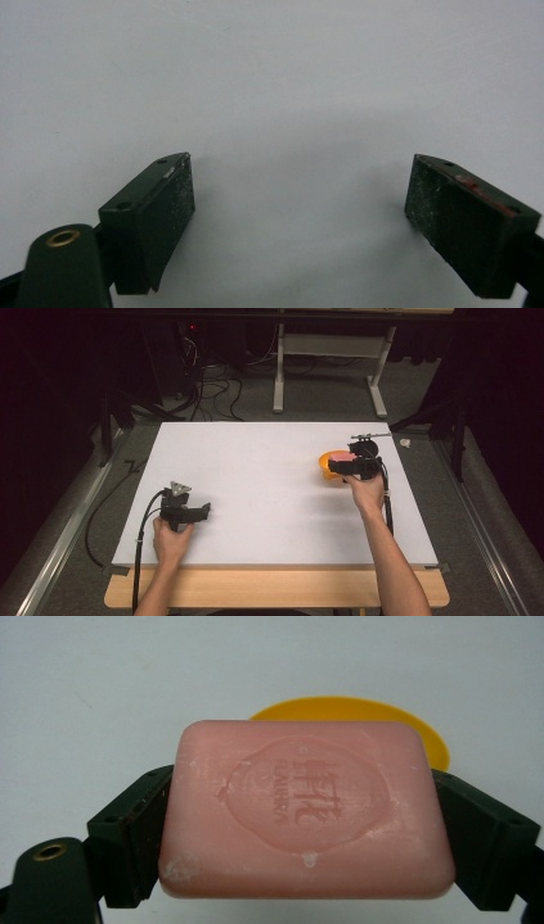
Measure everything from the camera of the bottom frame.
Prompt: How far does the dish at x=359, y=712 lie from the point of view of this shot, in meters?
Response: It's 0.184 m away.

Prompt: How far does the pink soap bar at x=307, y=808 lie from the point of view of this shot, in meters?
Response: It's 0.073 m away.

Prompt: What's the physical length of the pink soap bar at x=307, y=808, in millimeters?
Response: Best guess, 73 mm.

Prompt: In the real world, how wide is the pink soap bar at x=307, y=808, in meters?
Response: Roughly 0.048 m.

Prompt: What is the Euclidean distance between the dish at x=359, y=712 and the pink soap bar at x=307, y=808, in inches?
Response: Straight line: 5.1 in.

